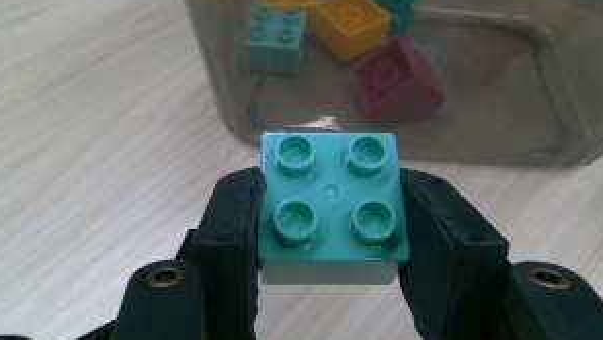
Assess if point 495,287 is at a larger distance from the camera than the bin at 491,148. True or false?
false
Tell me the distance between the camera and the teal four-stud brick at 331,207.
Somewhere near 10.3 cm.
How far off is point 394,64 from whoever took this picture?
It's 17.1 cm away.
What distance is point 357,257 from the camera at?
I'd estimate 9.5 cm.
How much distance separates the camera from point 503,91?
Somewhere near 17.9 cm.
I want to know how far point 591,166 is from the camera.
I'd estimate 23.3 cm.
